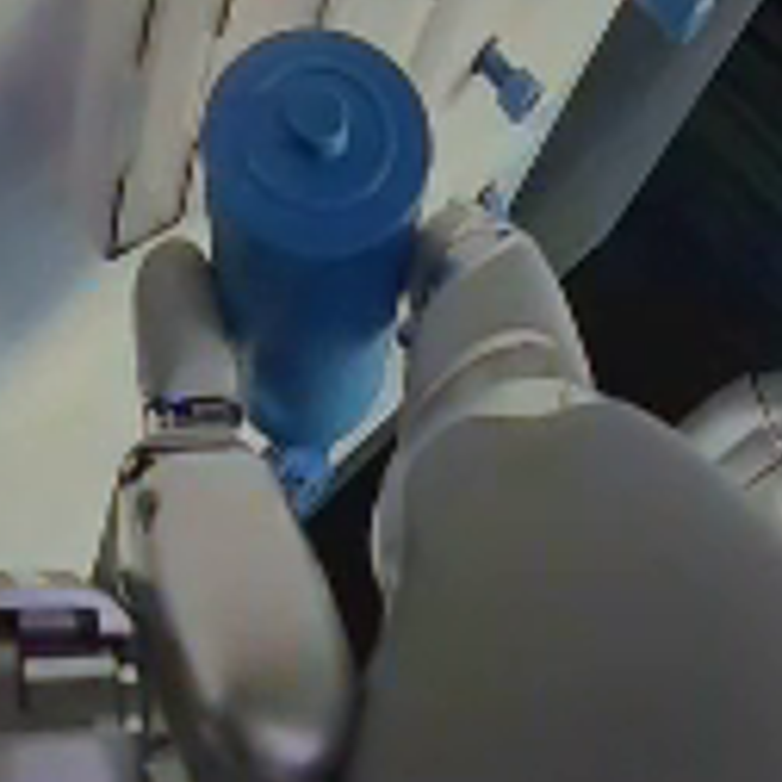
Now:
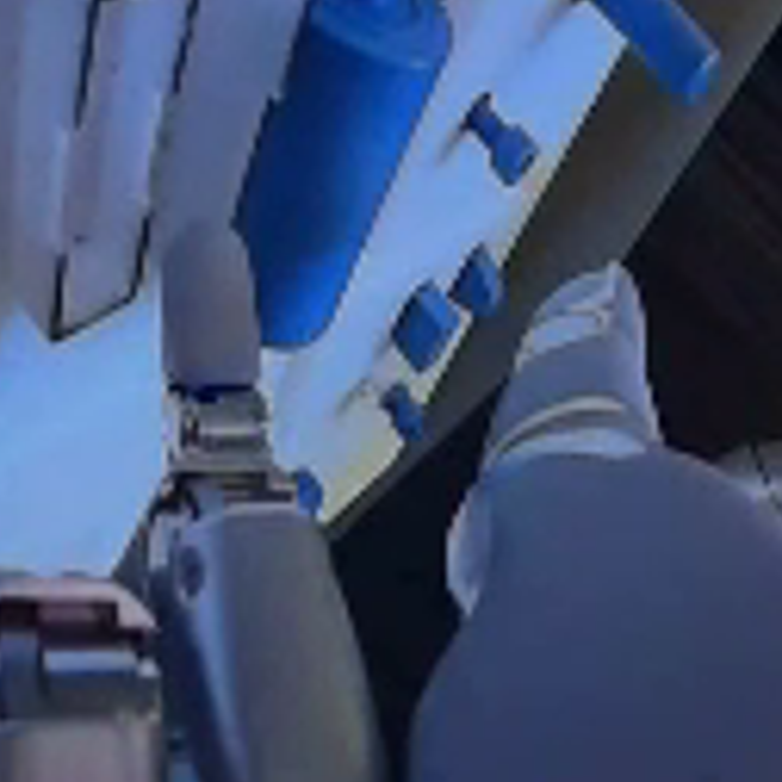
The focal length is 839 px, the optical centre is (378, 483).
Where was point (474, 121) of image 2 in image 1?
[483, 62]
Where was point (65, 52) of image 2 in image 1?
out of view
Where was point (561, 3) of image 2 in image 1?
out of view
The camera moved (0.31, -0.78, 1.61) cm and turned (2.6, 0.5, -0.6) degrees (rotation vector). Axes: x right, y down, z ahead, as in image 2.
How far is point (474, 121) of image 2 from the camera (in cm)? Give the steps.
Match in image 1: (483, 62)
Lens distortion: too large to triangulate
Estimated depth ≈ 22.2 cm
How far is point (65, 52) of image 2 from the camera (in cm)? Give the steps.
Match in image 1: out of view, so can't triangulate
Estimated depth ≈ 9.8 cm
